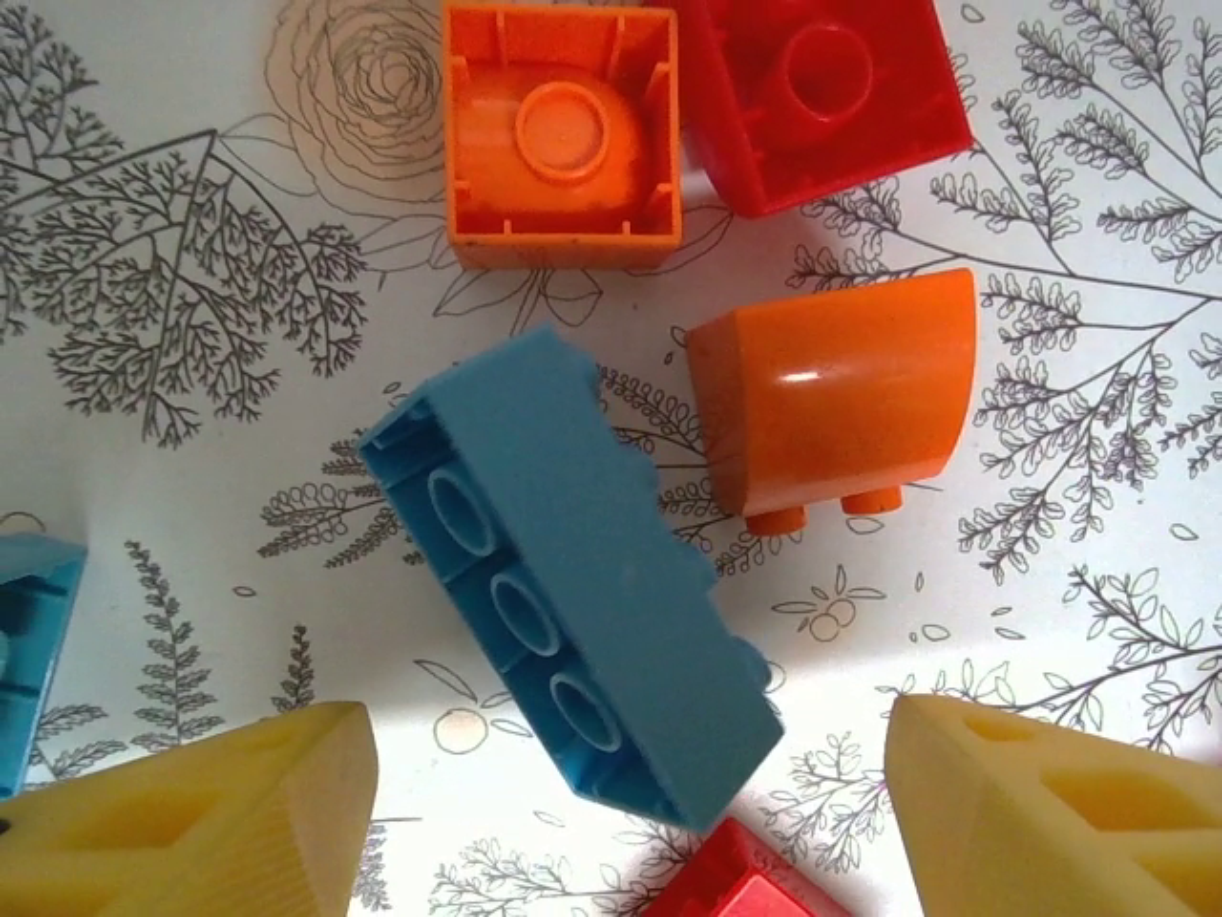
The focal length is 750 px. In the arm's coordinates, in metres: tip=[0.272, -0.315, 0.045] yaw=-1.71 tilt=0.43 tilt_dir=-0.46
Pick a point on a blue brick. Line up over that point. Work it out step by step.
Blue brick: at (41, 568)
Going straight down, the gripper lands at: (604, 660)
Offset right in the image ≈ -0.081 m
Offset up in the image ≈ 0.020 m
Image right, in the arm's axes = (cos(yaw), sin(yaw)) = (cos(-1.71), sin(-1.71)) = (-0.139, -0.990)
Image up, in the arm's axes = (-sin(yaw), cos(yaw)) = (0.990, -0.139)
Move = offset right × image right + offset up × image up = -0.081 × (-0.139, -0.990) + 0.020 × (0.990, -0.139) = (0.031, 0.077) m
Target = tip + move = (0.272, -0.315) + (0.031, 0.077) = (0.303, -0.238) m
Length of the move = √(0.031² + 0.077²) = 0.083 m
Lined up already (within 0.02 m)? 0.083 ≥ 0.02, so no
